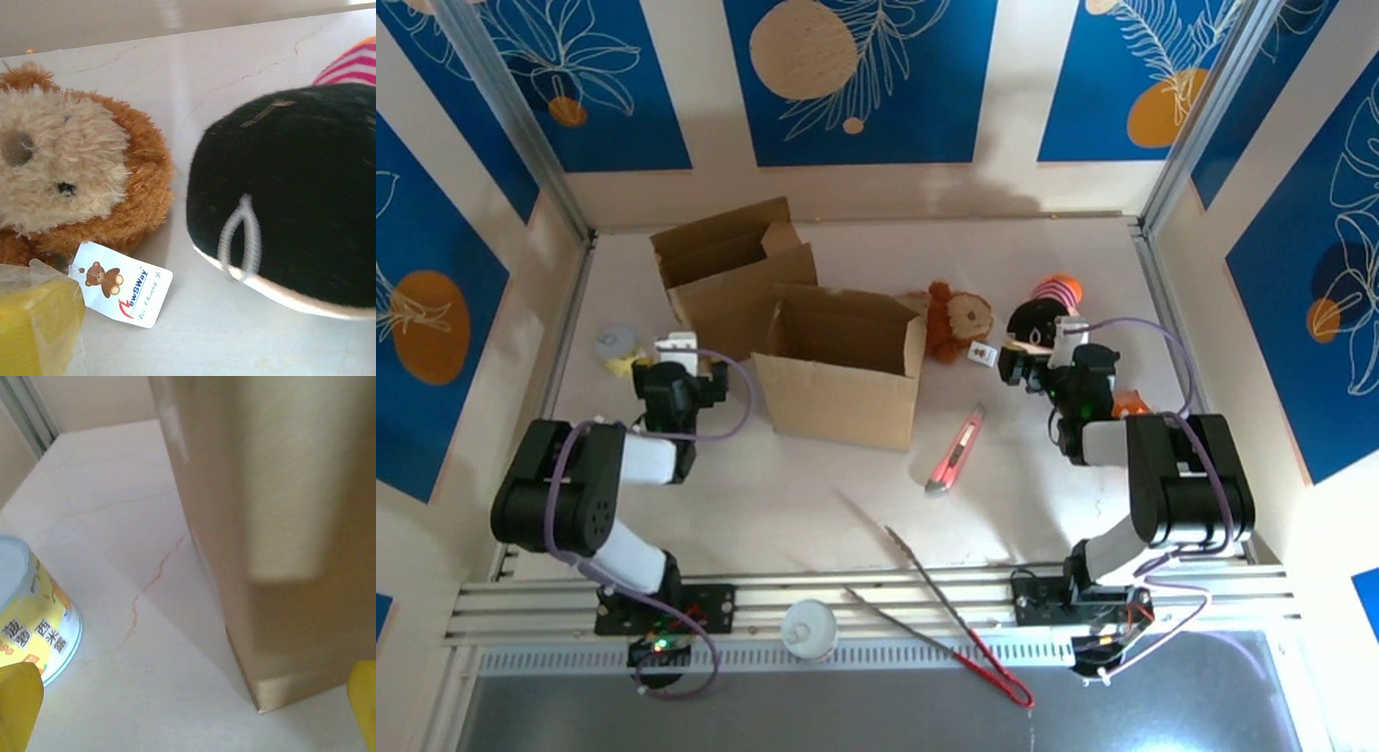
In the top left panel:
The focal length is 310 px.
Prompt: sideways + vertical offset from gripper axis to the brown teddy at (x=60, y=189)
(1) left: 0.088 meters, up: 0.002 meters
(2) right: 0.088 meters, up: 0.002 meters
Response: (1)

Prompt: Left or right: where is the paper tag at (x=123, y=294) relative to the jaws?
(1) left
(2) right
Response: (1)

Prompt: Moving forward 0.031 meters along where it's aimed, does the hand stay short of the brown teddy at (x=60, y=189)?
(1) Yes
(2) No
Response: (1)

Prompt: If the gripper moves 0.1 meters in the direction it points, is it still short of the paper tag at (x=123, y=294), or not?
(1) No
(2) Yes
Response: (1)

